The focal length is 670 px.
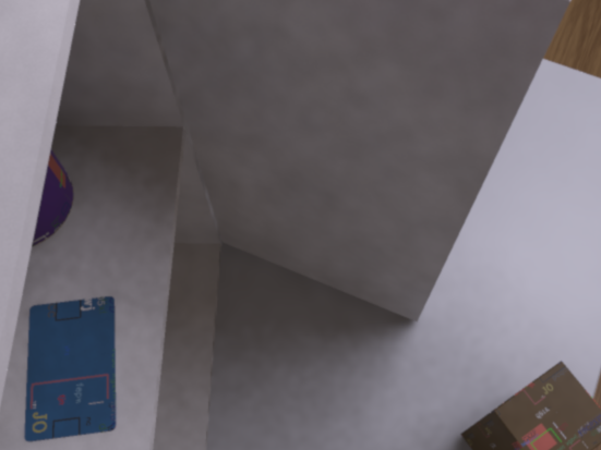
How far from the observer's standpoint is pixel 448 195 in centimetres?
42.4

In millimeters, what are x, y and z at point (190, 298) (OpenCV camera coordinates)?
(-108, 72, 653)

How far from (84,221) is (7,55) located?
21.5cm

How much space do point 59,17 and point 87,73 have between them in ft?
0.595

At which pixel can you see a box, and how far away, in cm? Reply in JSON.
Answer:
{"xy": [539, 432], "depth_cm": 48.3}

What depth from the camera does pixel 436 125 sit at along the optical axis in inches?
14.49

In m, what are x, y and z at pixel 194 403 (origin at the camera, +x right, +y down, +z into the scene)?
(-0.097, 0.164, 0.608)

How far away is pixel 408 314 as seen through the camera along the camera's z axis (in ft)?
2.088

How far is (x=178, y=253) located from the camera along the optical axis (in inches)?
26.54

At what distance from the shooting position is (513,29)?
0.288m

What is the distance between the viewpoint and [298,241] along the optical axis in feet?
1.956

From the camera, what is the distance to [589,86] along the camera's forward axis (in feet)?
2.511

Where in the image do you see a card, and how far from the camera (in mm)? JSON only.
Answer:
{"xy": [71, 369], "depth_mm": 413}

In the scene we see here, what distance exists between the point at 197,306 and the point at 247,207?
129mm

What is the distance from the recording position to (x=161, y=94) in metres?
0.456

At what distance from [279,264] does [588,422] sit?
0.317 metres
